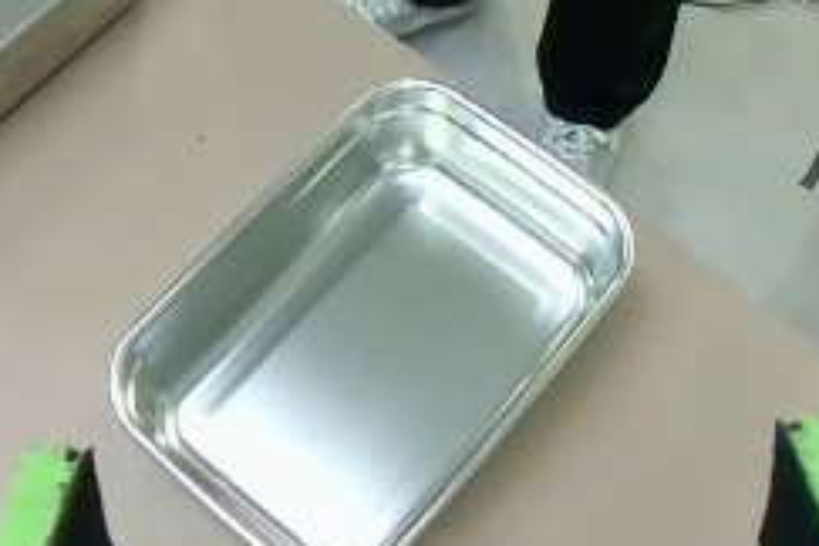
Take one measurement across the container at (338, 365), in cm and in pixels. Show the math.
True size ≈ 18.7 cm
Opposite edges: (211, 508), (528, 145)
Apparent size = sqrt((528 - 211)^2 + (508 - 145)^2) = 482 px
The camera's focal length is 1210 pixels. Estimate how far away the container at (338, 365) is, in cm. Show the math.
Distance = focal length * true size / apparent size = 1210 * 18.7 / 482 = 46.9 cm
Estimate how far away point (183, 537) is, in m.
0.45
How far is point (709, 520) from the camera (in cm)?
44.4
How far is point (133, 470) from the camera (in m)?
0.46
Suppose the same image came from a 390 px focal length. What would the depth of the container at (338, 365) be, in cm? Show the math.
Distance = focal length * true size / apparent size = 390 * 18.7 / 482 = 15.1 cm
